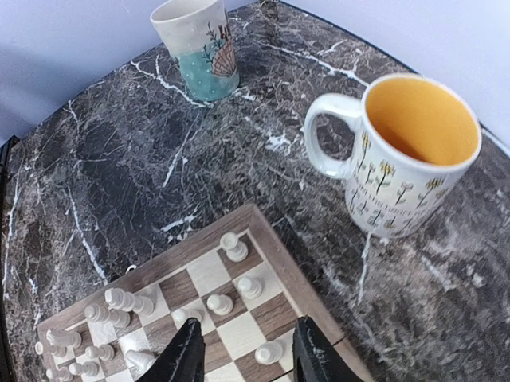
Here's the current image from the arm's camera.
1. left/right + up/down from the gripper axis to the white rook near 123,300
left by 9.3 cm, down by 6.2 cm
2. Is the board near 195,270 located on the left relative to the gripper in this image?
yes
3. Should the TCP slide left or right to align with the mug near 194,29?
left
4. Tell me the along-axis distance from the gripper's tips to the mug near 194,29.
25.1 cm
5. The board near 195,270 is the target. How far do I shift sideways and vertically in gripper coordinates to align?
left by 4.6 cm, down by 7.1 cm
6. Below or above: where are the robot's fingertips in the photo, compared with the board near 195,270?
below
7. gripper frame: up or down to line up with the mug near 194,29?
up
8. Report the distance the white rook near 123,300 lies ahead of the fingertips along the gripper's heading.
6.3 cm
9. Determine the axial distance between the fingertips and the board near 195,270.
11.3 cm
